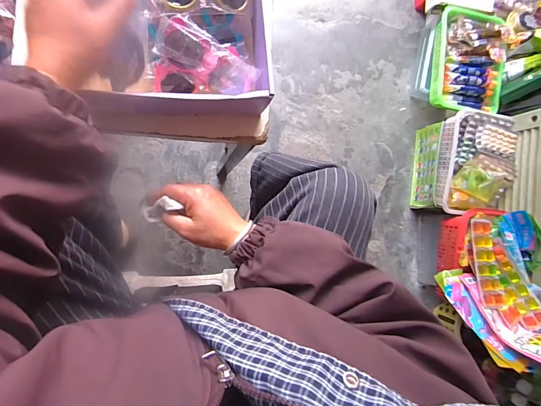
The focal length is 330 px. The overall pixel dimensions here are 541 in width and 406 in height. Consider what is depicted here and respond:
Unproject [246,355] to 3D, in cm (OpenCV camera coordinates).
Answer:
(-1.6, 10.3, 22.1)

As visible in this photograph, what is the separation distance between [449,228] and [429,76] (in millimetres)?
436

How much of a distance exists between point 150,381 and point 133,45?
1.122ft

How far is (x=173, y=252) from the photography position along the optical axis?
839mm

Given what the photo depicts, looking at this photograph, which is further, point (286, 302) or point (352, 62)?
point (352, 62)

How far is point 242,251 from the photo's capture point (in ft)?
1.307

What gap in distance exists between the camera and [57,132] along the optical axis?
0.846ft

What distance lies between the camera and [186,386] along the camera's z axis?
208mm

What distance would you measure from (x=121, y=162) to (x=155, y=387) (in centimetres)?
73.0

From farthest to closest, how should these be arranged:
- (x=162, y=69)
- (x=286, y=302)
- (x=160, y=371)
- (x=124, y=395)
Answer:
(x=162, y=69) > (x=286, y=302) > (x=160, y=371) > (x=124, y=395)

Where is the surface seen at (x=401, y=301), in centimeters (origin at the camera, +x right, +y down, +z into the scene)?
(14.3, 10.8, 36.7)

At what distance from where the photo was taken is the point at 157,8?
38.7cm

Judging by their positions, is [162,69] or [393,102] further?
[393,102]

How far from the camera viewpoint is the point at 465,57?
907mm

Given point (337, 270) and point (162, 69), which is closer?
point (337, 270)

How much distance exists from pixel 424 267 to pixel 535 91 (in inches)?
21.11

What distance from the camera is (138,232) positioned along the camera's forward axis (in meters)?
0.826

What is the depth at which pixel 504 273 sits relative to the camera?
2.682 ft

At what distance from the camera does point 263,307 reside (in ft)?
1.018

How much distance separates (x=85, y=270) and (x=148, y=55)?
29.2 centimetres

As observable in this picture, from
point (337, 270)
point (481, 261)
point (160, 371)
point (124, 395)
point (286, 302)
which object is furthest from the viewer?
point (481, 261)

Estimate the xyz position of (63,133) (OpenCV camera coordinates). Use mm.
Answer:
(-168, -57, 263)

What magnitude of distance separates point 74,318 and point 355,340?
350mm
